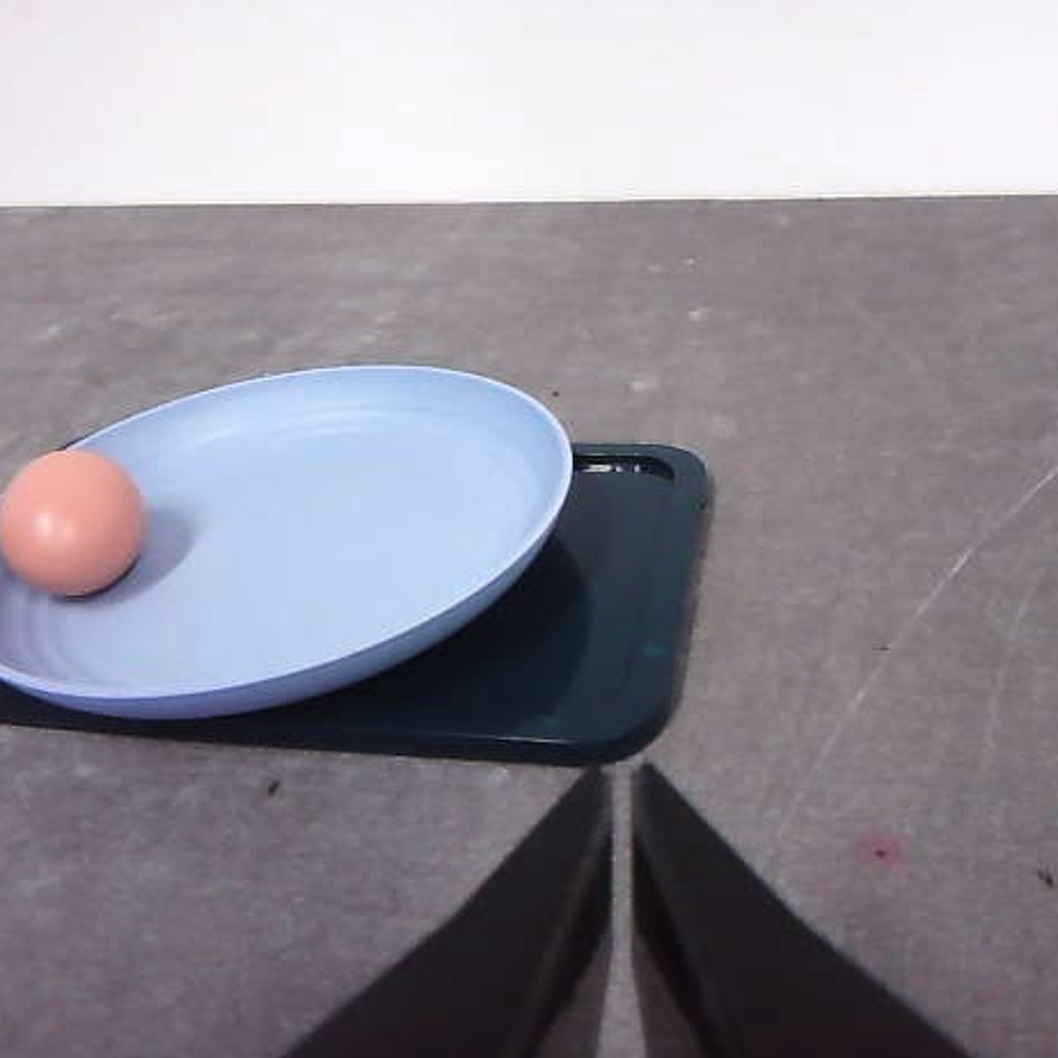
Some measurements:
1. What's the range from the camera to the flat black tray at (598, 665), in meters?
I'd estimate 0.304 meters.
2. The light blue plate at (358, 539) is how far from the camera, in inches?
Maybe 14.1 inches.
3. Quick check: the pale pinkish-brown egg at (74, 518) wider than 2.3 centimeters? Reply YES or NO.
YES.
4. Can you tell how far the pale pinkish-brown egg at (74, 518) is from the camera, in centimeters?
It's roughly 32.0 centimeters from the lens.
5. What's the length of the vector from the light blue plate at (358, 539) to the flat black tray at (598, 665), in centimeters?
Just about 10.6 centimeters.
